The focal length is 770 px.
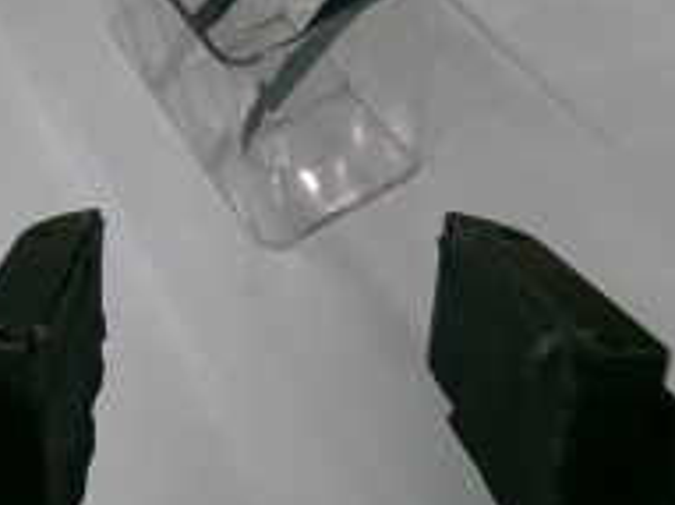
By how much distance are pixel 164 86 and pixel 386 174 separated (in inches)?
3.10

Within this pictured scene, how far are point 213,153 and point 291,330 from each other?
0.057m

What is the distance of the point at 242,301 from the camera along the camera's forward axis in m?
0.233

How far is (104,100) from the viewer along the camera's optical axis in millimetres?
271

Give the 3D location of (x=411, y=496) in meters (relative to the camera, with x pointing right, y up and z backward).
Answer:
(0.018, -0.062, -0.207)

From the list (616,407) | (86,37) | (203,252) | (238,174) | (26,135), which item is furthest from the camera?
(86,37)

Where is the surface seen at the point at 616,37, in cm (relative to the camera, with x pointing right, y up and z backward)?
(9.4, 7.5, -28.3)

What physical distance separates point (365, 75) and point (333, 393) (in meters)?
0.087

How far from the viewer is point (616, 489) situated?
79 mm

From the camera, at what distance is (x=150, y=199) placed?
250 millimetres

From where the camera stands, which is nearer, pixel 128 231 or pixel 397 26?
pixel 397 26

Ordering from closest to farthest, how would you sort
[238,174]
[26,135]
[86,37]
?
[238,174], [26,135], [86,37]

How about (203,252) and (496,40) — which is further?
(496,40)

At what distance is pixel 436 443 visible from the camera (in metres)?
0.213

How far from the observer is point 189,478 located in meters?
0.208

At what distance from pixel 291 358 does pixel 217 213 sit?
0.055 m

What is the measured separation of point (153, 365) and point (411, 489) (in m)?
0.079

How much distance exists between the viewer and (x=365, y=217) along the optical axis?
0.247 m

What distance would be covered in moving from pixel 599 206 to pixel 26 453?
0.692 feet

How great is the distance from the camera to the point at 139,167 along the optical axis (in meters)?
0.257

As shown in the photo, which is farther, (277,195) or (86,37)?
(86,37)

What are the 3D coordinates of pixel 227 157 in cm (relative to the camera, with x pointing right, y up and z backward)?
(-3.1, 2.6, -21.0)

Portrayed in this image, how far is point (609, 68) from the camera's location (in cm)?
27.6
